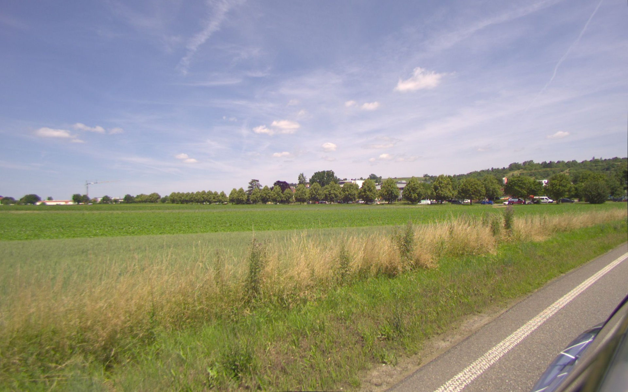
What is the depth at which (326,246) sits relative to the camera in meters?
11.5

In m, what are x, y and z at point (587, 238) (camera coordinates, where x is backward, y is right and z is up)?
(-10.51, 8.99, -1.43)

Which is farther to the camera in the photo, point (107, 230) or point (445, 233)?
point (107, 230)

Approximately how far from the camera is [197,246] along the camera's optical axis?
12.4 m

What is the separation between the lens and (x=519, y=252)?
771 cm

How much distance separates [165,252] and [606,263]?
11.6 meters

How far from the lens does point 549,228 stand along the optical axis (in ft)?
38.8

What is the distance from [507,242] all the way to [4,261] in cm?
1406

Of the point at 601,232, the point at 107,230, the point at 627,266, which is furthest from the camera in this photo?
the point at 107,230

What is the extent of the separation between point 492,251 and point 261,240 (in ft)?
31.0

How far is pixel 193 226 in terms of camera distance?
2619cm

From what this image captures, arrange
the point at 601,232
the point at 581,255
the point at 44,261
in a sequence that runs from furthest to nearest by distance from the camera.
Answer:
1. the point at 601,232
2. the point at 44,261
3. the point at 581,255

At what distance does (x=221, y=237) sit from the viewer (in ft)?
50.5

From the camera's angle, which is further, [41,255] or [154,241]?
[154,241]

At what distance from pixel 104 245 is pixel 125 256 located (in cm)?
429

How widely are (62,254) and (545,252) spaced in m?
14.4

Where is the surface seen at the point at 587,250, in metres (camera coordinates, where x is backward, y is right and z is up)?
(-8.42, 7.20, -1.45)

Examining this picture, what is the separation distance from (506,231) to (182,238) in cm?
1376

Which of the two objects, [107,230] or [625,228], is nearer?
[625,228]

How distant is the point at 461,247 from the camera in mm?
7197

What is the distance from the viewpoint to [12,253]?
37.3ft

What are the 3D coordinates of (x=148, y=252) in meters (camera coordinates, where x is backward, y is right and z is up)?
(-10.39, -5.15, -1.87)

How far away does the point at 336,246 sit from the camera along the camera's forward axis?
37.4ft
